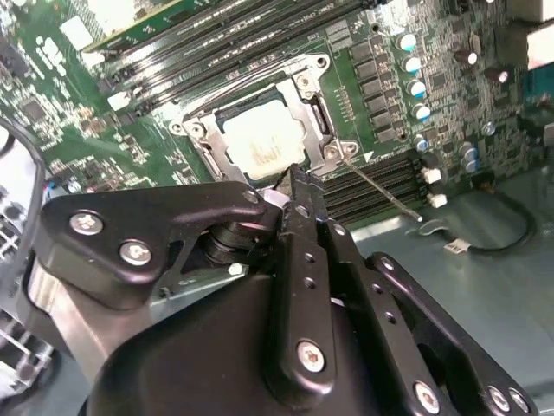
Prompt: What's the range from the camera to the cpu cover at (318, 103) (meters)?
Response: 0.202 meters.

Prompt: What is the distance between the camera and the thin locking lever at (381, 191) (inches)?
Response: 9.1 inches.

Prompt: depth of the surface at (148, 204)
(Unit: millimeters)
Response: 84 millimeters.

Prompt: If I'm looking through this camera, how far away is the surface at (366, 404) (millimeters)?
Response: 66 millimeters.

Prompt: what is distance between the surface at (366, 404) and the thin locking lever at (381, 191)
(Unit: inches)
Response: 7.1 inches.

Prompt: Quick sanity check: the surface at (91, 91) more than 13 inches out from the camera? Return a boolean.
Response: False

